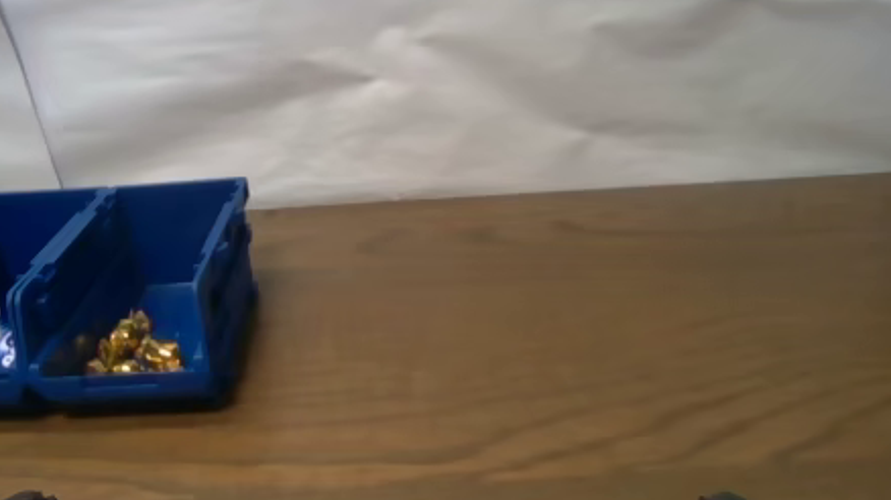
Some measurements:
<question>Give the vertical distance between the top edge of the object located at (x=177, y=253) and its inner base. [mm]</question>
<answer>79mm</answer>
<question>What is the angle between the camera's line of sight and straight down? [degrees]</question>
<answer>63°</answer>
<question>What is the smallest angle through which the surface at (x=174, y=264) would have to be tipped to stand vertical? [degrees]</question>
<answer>4°</answer>
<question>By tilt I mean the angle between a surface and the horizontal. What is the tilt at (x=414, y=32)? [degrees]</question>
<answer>90°</answer>
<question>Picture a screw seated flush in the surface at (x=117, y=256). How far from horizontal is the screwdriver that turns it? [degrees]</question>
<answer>2°</answer>
